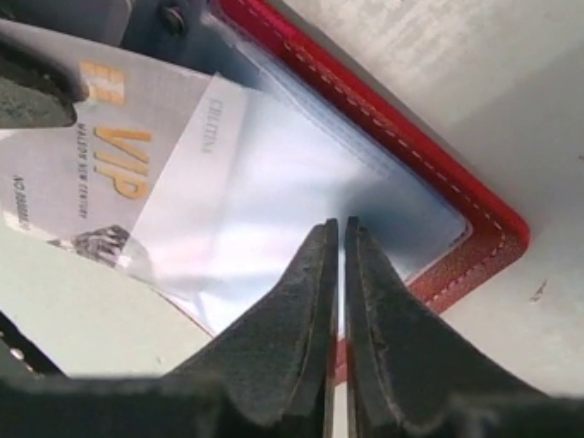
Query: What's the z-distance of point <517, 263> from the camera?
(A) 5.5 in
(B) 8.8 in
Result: (A) 5.5 in
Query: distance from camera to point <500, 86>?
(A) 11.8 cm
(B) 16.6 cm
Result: (A) 11.8 cm
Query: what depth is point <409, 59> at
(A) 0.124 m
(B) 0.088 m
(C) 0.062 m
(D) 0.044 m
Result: (A) 0.124 m
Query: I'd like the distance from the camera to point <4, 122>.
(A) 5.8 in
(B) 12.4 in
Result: (A) 5.8 in
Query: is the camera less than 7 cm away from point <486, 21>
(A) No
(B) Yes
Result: (A) No
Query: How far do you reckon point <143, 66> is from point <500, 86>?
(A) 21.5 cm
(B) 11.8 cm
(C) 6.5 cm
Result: (C) 6.5 cm
